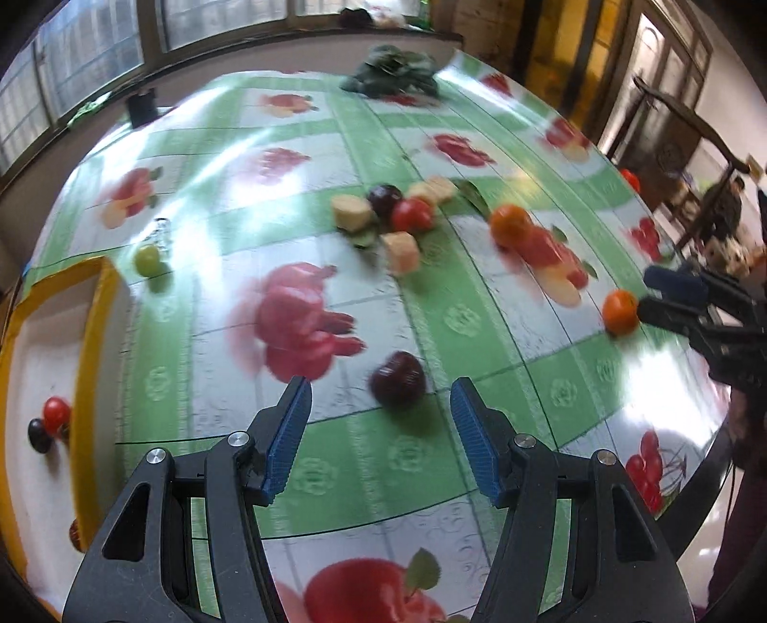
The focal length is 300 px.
How far into the scene is the dark plum, counting from the camera? (Unit: mm) Return JSON.
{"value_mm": 138}
Looking at the picture, what's the actual width of the dark plum? (Unit: mm) Return JSON.
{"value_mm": 28}
